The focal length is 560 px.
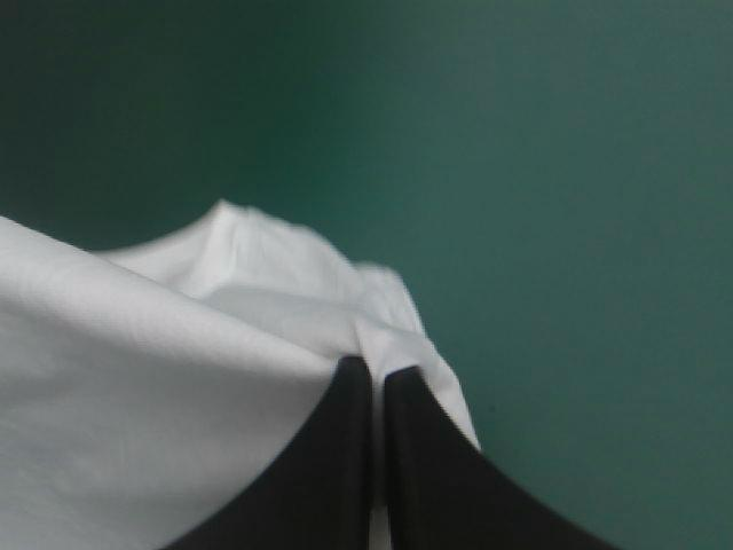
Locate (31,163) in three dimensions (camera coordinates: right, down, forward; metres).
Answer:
(-0.243, -0.062, 0.415)

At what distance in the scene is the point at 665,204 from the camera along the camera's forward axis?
14.22 inches

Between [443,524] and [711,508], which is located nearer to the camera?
[443,524]

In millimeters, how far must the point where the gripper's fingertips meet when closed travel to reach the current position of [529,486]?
252

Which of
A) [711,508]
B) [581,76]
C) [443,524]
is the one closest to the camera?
[443,524]

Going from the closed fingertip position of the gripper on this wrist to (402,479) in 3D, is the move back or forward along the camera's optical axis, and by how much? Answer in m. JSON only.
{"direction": "back", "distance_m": 0.045}

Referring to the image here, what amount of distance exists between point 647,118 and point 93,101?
0.390 m

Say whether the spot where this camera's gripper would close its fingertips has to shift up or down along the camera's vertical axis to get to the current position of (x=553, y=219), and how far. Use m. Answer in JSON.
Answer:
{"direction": "up", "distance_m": 0.051}

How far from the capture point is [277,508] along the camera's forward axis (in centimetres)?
6.8

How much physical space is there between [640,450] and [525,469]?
0.218 ft

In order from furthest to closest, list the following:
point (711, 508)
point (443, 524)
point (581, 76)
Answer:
point (581, 76) → point (711, 508) → point (443, 524)

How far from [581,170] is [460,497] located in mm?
339

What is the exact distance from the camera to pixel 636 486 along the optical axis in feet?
1.066

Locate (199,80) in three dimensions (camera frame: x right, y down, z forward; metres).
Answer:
(-0.121, -0.123, 0.417)

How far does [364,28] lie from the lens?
414 millimetres

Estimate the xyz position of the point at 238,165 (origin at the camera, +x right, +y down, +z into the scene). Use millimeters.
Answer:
(-89, -58, 398)

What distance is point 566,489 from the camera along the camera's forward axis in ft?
1.076

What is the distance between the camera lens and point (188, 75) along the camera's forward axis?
420 mm

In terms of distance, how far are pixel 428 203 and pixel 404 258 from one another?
0.134 feet

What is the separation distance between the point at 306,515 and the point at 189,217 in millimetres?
350

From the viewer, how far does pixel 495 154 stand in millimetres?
381

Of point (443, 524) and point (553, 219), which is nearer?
point (443, 524)

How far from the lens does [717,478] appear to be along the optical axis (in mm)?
321

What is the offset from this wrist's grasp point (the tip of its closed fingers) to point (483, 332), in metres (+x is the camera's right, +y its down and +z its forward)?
(0.073, 0.021, 0.232)

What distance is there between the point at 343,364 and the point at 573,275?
27.9 centimetres

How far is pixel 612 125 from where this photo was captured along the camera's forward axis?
0.377 m
